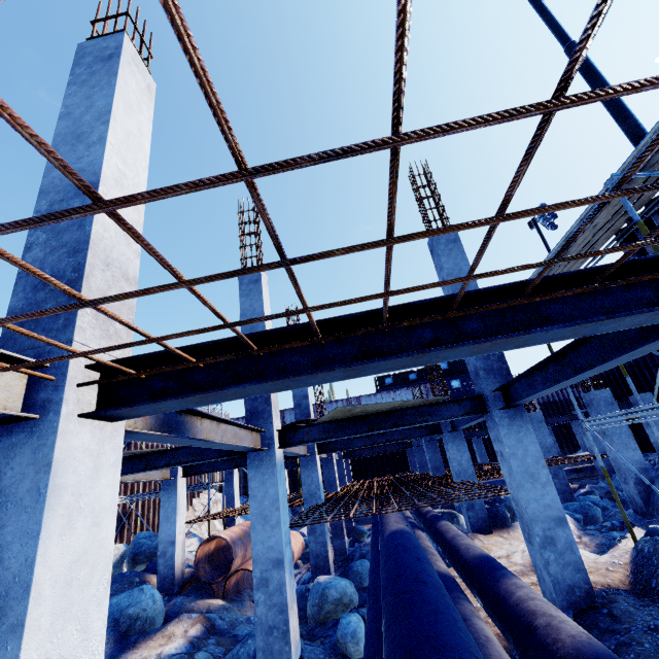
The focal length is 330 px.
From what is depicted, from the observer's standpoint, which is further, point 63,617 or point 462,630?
point 462,630

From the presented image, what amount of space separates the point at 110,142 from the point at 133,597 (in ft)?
33.4

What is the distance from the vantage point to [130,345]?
185cm

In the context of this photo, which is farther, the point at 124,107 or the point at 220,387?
the point at 124,107

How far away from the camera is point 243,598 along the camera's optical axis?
35.9 feet

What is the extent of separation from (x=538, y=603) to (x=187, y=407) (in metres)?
4.37

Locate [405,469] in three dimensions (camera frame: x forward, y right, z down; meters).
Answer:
(28.64, 6.58, 12.13)

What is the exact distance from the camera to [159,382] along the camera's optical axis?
245cm

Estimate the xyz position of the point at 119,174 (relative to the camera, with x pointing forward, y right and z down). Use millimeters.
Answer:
(3289, -2092, -1547)

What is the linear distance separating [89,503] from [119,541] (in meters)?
18.7

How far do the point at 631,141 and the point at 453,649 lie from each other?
1110cm

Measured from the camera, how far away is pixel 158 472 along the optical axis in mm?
11133

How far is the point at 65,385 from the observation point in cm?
223

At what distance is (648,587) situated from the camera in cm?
521

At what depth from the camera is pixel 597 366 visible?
3.58 m

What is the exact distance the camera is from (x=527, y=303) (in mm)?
2314

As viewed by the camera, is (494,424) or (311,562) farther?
(311,562)

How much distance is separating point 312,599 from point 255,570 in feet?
12.8

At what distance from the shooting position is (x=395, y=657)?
2.05m

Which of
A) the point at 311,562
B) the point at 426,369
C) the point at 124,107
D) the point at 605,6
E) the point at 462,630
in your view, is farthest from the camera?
the point at 426,369

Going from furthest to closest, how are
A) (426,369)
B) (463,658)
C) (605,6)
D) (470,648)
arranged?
1. (426,369)
2. (470,648)
3. (463,658)
4. (605,6)

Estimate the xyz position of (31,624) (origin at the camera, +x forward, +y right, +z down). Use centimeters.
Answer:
(176, -159, 157)

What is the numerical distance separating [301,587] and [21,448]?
413 inches
